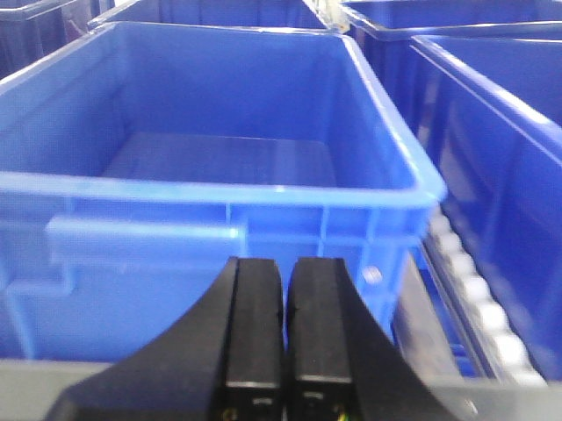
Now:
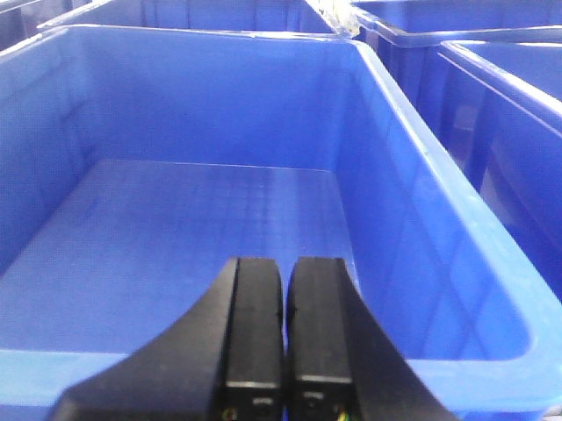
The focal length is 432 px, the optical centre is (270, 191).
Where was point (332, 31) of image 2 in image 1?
[324, 27]
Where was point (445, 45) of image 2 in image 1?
[416, 38]
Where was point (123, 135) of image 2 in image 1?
[154, 112]
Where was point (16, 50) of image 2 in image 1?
[81, 41]
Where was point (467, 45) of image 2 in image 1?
[433, 38]
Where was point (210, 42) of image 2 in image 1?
[226, 36]
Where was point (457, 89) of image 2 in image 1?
[424, 75]
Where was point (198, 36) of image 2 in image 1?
[217, 31]
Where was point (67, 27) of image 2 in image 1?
[114, 23]
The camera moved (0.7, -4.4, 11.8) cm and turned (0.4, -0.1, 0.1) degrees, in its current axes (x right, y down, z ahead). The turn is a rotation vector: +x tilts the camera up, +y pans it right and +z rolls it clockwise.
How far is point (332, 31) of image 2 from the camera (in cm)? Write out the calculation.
Match in image 1: (324, 27)
Lens distortion: small
With the camera's turn undone = (324, 27) rotated by (-0.4, 0.1, -0.1) degrees = (324, 30)
Disparity in x = 324 − 332 = -8 px, too small to triangulate
Depth ≈ 53.8 cm
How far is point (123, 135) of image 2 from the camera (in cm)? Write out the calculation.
Match in image 1: (154, 112)
Lens distortion: small
With the camera's turn undone = (154, 112) rotated by (-0.4, 0.1, -0.1) degrees = (155, 115)
Disparity in x = 155 − 123 = 32 px
Pixels from centre = 155 − 270 = -115 px
Depth = (focal length × move right − pixels from centre × move ahead) / disparity = (432 × 0.7 − (-115) × 11.8) / 32 = (302.4 − (-1357)) / 32 = 1659.4 / 32 = 51.9 cm
